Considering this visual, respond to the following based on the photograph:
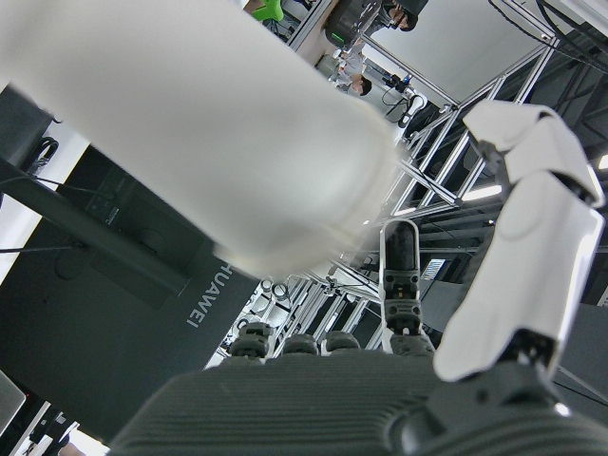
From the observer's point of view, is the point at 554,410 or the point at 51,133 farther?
the point at 51,133

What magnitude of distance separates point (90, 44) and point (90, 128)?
0.029 m

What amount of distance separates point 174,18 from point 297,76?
4.4 cm

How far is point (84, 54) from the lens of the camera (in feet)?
0.467

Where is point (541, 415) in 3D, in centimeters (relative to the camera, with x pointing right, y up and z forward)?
(3.7, -2.9, 6.9)

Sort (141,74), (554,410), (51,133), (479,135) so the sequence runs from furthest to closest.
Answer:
(51,133) > (141,74) > (479,135) > (554,410)

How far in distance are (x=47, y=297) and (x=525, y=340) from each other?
0.688m

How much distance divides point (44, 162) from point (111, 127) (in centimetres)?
67.2

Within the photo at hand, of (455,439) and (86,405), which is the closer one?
(455,439)

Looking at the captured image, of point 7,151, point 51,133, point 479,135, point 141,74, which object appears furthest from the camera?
point 51,133

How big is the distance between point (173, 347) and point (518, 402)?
60.9 cm

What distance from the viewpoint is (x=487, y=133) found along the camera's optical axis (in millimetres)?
115

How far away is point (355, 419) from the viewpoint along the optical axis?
0.262 ft

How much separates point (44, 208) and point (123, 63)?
1.549 feet

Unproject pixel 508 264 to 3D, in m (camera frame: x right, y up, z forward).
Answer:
(0.039, -0.006, 0.085)

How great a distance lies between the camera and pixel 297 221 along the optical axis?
0.139 metres

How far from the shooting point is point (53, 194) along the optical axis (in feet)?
1.784

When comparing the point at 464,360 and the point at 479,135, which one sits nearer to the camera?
the point at 464,360

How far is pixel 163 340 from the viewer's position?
623 millimetres

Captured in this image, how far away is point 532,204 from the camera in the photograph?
0.289ft

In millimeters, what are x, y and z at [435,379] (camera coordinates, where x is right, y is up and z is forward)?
(27, -31, 91)

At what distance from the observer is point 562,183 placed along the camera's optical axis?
0.090 metres

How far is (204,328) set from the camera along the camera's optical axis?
0.624m
